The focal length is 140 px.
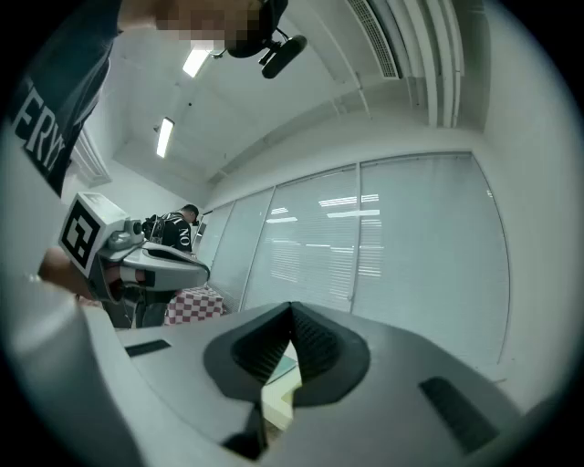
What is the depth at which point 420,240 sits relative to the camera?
674 mm

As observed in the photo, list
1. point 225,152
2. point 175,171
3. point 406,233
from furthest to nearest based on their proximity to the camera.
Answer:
point 175,171
point 225,152
point 406,233

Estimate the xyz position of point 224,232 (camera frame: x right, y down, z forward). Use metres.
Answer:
(-1.103, 0.002, 2.091)

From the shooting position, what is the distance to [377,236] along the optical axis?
854 millimetres

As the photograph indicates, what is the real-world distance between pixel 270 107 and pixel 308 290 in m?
2.26

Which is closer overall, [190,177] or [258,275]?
[258,275]

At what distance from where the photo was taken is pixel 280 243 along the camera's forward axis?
4.323 ft

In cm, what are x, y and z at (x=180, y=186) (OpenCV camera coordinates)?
(-285.9, -116.3, 285.0)

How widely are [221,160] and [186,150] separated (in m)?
0.89

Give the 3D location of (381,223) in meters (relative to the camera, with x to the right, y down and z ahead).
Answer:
(0.624, -0.057, 0.862)

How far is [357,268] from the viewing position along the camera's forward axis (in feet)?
2.82

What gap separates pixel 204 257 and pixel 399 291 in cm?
272.9

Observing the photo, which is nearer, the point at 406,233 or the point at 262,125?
the point at 406,233

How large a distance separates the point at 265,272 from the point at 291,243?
0.38 meters

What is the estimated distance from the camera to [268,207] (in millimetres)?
1630

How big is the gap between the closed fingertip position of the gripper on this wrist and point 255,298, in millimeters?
1324

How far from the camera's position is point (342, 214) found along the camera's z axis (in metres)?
1.06

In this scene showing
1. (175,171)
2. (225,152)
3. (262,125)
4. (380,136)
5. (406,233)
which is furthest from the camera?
(175,171)

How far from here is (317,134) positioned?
1.64 metres

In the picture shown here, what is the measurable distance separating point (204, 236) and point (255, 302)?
2.11 metres

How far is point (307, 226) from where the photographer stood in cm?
121.1

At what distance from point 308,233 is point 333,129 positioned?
1.43 metres

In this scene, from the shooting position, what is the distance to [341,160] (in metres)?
1.25

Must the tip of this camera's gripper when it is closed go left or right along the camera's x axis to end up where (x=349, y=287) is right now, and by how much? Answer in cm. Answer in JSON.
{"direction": "right", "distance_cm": 38.0}

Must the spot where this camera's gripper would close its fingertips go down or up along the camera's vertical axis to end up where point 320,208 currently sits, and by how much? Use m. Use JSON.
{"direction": "up", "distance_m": 0.264}

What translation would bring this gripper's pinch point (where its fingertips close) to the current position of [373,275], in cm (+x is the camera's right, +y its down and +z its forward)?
(52.6, 22.2, 67.7)

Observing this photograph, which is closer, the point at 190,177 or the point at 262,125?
the point at 262,125
